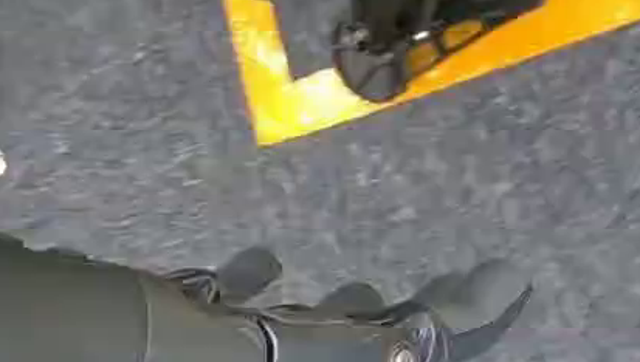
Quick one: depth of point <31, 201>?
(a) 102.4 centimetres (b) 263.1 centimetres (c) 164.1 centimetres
a
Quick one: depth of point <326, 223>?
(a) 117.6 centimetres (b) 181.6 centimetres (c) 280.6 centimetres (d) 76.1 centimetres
d
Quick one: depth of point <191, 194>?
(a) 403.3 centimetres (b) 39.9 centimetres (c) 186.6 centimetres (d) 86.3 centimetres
d
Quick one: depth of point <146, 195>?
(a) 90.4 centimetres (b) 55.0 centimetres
a
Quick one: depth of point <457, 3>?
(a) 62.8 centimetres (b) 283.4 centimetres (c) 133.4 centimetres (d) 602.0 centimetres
a
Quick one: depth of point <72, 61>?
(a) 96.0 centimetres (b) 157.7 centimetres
a
